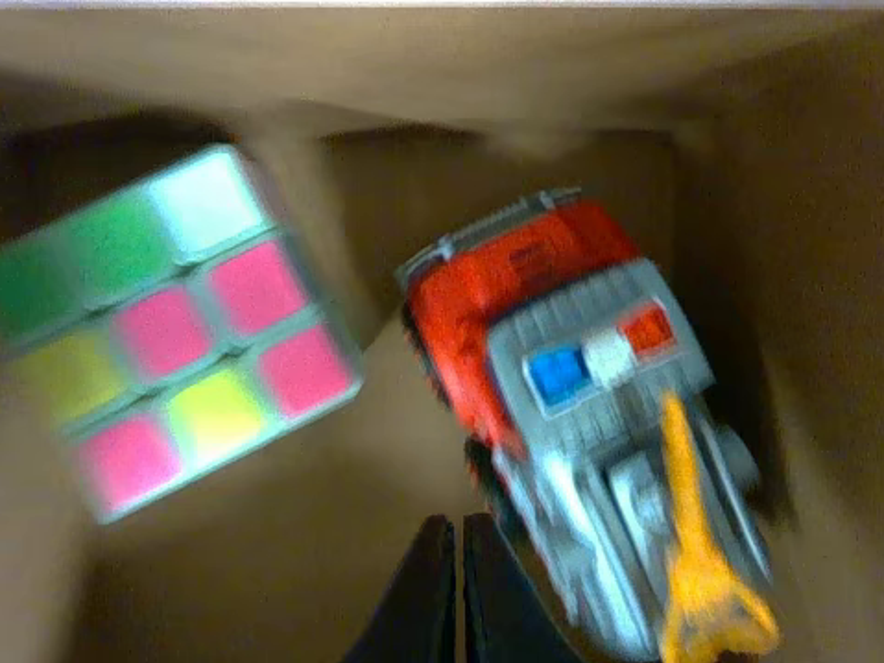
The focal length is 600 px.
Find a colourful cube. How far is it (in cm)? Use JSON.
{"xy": [161, 333], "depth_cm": 11.6}
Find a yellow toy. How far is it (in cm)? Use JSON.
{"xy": [718, 619], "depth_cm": 11.4}
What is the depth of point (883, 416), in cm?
13.0
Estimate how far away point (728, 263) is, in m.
0.175
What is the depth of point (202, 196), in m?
0.114
